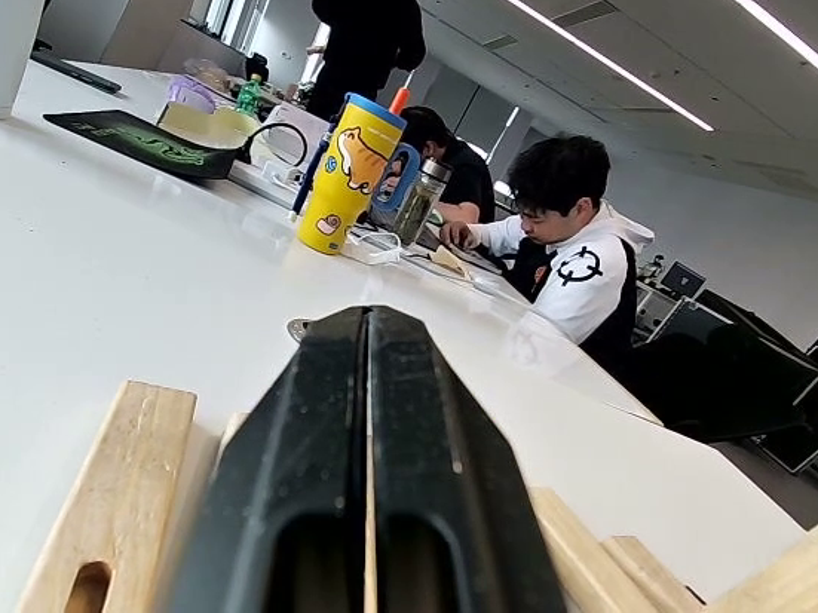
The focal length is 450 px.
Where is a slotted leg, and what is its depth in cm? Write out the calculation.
Position in the image: (116, 511)
Edges: (70, 492), (169, 522)
Size in the image = √((169 − 70)² + (522 − 492)²) = 103 px
Physical size ≈ 3.5 cm
Depth = focal length × physical size ÷ size in the image = 450 × 3.5 ÷ 103 = 15.3 cm
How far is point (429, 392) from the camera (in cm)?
6.6
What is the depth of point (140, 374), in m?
0.25
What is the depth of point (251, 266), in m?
0.46
